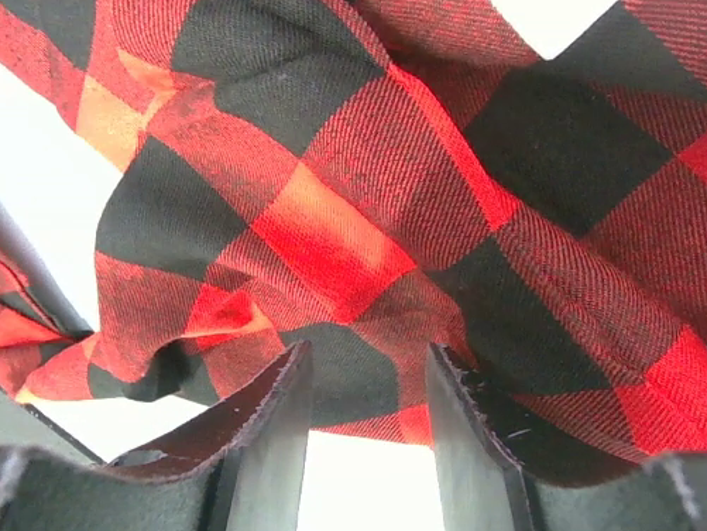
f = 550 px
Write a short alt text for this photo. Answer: A gripper's two fingers reach toward a crumpled red and black plaid cloth on a white surface.
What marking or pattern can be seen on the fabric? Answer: The fabric has a checked pattern of red and black blocks.
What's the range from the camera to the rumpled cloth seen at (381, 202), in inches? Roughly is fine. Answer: 5 in.
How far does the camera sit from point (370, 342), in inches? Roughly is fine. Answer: 6 in.
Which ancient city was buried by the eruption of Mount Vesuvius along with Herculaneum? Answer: Pompeii
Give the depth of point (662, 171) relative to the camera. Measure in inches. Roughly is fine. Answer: 5 in.
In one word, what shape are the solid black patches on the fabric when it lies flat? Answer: Square
